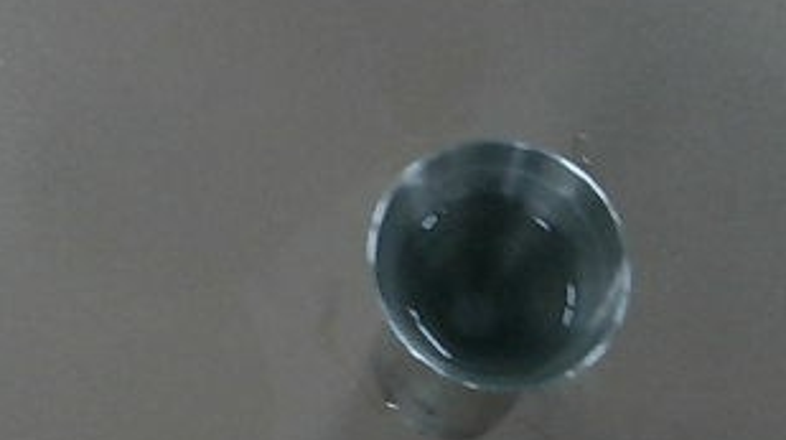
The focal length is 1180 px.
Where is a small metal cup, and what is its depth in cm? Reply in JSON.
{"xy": [527, 222], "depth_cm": 24.6}
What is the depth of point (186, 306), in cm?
35.0
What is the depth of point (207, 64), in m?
0.371
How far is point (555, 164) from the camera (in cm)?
23.6
